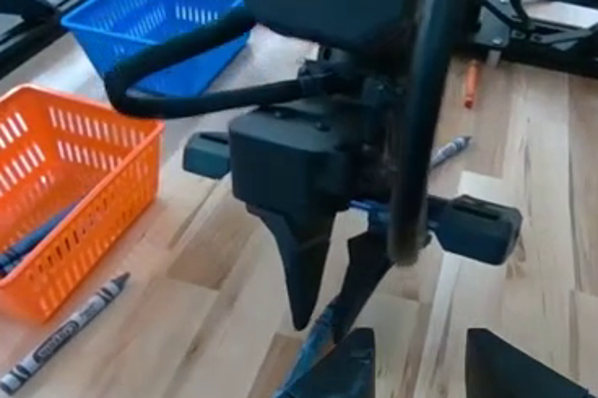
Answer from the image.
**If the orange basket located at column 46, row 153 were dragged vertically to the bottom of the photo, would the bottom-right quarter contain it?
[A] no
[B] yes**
A

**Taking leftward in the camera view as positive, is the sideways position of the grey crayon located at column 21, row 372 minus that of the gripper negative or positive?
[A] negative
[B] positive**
B

